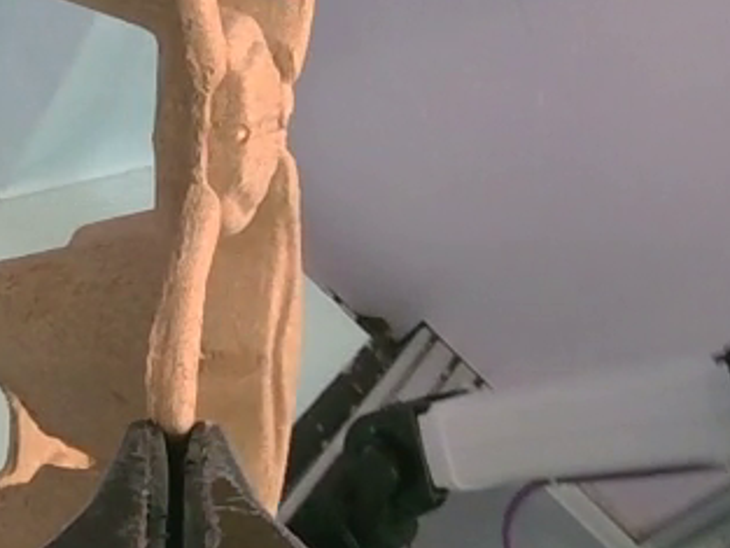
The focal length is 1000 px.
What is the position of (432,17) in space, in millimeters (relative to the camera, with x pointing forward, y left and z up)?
(889, -53, 219)

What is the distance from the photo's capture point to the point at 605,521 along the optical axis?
980mm

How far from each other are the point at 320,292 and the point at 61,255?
791mm

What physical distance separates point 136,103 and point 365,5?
23.1 cm

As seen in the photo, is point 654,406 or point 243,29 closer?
point 243,29

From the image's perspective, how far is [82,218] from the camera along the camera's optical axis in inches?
31.86

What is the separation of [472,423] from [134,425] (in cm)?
49.6

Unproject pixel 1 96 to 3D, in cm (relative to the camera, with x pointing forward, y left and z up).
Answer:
(73.8, 27.8, 13.7)

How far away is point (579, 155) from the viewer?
89.2 centimetres

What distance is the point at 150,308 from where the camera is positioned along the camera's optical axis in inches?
5.66

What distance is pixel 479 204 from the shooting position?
0.939 metres

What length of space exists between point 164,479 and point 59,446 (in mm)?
60

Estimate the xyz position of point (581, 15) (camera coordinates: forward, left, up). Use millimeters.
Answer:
(846, -166, 205)

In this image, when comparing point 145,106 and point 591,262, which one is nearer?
point 145,106

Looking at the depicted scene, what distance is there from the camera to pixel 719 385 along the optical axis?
0.524 metres

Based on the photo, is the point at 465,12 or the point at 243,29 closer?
the point at 243,29

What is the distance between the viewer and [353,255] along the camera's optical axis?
3.310 ft

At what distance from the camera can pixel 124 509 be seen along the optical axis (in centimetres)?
10.1

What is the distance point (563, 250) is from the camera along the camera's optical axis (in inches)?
36.60

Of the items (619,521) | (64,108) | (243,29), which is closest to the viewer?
(243,29)

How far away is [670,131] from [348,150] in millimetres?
278

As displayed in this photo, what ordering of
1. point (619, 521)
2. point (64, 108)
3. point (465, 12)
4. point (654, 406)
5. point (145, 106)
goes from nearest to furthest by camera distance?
point (654, 406) → point (64, 108) → point (145, 106) → point (465, 12) → point (619, 521)

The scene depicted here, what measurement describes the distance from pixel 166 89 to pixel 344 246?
86.0 cm
